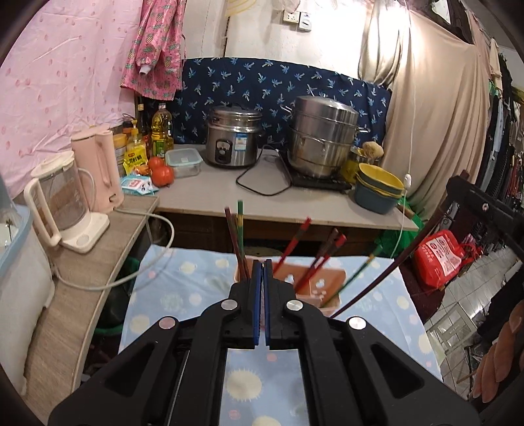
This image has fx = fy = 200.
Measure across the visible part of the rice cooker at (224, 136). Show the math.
Physical size: about 22.0 cm
Opposite edges: (206, 135), (257, 139)
Size in the image = sqrt((257 - 206)^2 + (139 - 135)^2) = 51 px
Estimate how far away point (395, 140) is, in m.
0.904
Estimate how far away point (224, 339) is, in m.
0.063
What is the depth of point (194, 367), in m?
0.043
